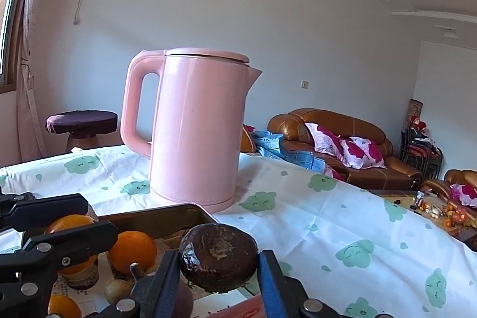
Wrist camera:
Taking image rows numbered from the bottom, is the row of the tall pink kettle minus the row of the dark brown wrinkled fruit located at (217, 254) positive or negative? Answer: Positive.
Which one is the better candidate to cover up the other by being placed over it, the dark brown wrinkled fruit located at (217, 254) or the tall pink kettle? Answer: The tall pink kettle.
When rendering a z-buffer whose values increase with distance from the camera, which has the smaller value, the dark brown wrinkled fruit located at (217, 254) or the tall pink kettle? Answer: The dark brown wrinkled fruit.
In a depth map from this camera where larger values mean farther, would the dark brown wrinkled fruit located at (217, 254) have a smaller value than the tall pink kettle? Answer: Yes.
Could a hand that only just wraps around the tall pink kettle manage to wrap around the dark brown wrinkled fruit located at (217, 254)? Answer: Yes.
